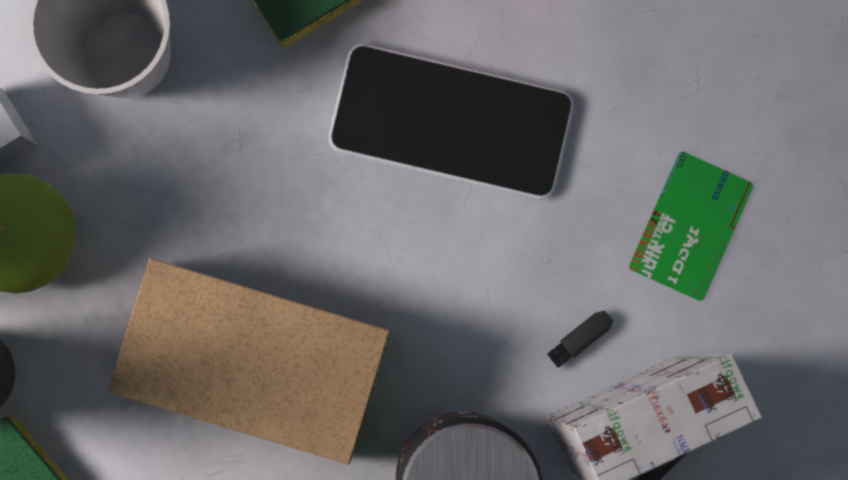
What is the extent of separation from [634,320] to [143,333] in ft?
1.045

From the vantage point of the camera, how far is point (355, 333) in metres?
1.064

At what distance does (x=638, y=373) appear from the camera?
3.716ft

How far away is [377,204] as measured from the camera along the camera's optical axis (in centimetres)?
114.0

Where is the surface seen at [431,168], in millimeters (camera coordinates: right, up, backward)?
(5, 47, -1134)

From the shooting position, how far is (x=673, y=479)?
3.712ft

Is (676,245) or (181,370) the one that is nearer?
(181,370)

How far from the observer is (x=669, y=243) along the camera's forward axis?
1.141 metres

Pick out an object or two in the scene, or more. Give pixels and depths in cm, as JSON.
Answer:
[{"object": "card", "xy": [691, 226], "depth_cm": 114.2}, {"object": "phone", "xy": [451, 121], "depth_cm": 113.6}]

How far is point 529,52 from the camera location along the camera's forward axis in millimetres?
1148

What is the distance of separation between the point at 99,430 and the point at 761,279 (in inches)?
17.46

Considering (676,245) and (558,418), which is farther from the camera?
(676,245)

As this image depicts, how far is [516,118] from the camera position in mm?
1137

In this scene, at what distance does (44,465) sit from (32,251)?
0.139m

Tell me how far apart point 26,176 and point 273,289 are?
0.174 m

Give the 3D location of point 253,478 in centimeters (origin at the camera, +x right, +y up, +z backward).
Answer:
(-11.1, -15.5, -112.7)

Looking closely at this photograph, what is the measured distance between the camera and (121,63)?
1.139 metres
